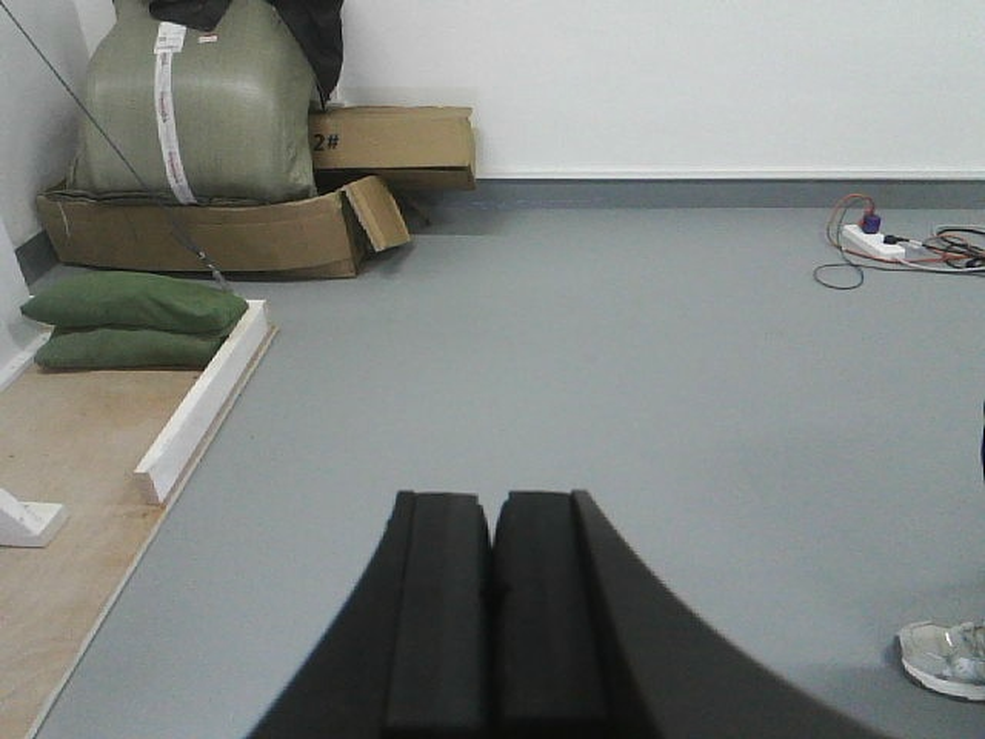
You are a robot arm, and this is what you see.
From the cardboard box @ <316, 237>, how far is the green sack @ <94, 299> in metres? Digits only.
0.60
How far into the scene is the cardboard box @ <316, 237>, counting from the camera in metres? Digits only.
2.15
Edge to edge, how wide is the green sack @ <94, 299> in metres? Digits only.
0.13
